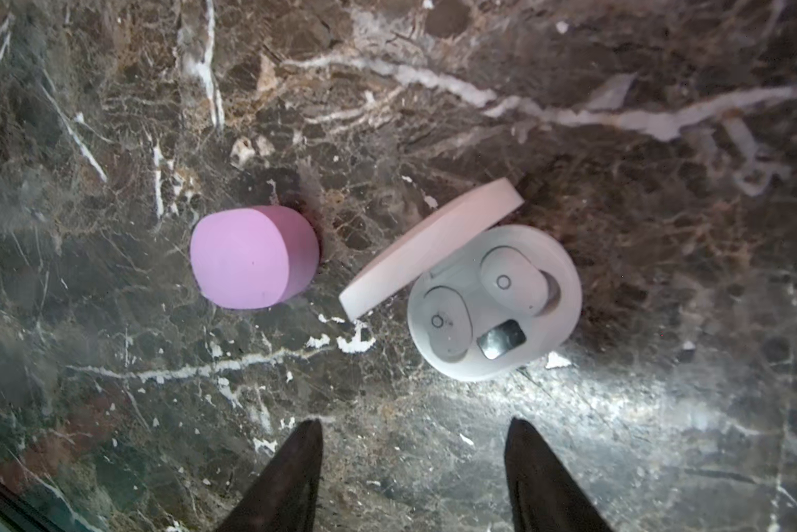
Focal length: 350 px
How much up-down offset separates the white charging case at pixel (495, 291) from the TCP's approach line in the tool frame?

Up by 1.1in.

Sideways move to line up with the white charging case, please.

Right by 1.1in.

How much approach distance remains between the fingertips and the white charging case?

Approx. 1.0in.

